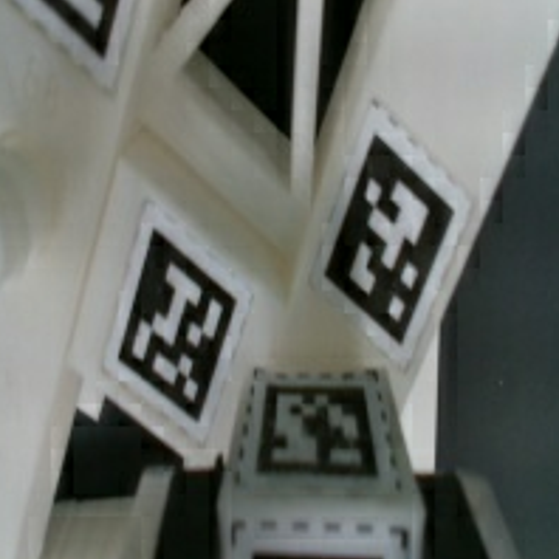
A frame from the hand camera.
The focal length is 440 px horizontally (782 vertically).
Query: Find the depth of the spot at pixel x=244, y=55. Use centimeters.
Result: 17.8 cm
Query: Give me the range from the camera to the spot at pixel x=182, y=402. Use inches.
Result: 4.0 in
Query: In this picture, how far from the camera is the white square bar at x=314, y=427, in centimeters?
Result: 7.4 cm
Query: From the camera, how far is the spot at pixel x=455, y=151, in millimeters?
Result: 89 mm
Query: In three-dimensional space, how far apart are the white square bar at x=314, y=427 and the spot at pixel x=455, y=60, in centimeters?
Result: 4.8 cm
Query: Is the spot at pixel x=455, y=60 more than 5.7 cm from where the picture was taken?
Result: Yes
